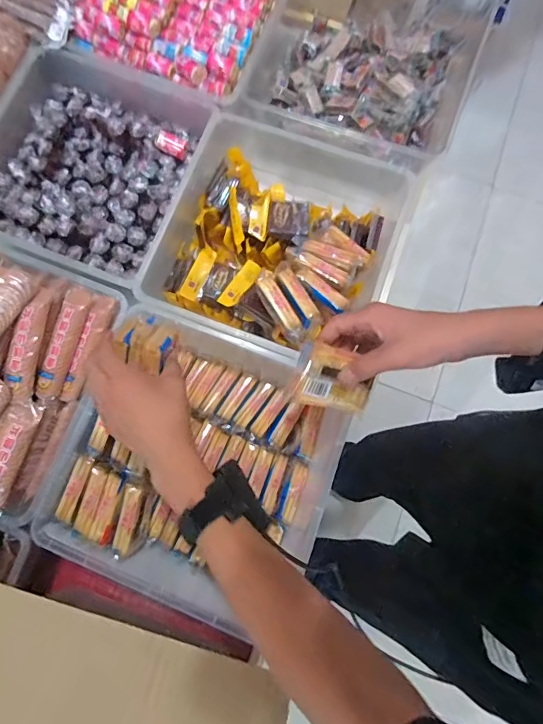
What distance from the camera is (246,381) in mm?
611

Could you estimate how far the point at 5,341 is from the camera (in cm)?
46.5

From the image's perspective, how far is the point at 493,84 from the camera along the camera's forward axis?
56.43 inches

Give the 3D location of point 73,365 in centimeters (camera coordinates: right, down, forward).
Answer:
(-23.8, 0.3, 50.6)

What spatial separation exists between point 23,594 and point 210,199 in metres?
0.52

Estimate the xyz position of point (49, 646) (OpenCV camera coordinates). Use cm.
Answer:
(-16.8, 21.1, 33.4)

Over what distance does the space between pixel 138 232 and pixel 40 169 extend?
167 mm

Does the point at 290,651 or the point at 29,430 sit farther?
the point at 29,430

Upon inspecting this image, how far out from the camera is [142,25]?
55.4 centimetres

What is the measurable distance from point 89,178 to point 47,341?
275 millimetres

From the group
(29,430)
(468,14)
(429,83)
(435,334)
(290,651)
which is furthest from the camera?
(468,14)

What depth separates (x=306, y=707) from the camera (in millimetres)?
315

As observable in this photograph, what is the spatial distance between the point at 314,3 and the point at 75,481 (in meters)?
1.35

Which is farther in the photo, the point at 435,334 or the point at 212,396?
the point at 212,396

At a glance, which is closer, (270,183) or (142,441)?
(142,441)

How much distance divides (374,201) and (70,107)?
488mm

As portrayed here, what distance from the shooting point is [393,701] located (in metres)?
0.31

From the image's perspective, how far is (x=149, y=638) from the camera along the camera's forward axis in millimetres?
363

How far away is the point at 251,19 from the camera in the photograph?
1.874 ft

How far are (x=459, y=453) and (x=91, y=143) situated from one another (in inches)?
27.48

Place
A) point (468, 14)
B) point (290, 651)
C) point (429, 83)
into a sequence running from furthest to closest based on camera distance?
1. point (468, 14)
2. point (429, 83)
3. point (290, 651)

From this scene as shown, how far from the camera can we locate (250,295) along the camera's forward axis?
56.8 cm

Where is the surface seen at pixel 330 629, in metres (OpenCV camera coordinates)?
(0.039, 0.186, 0.335)
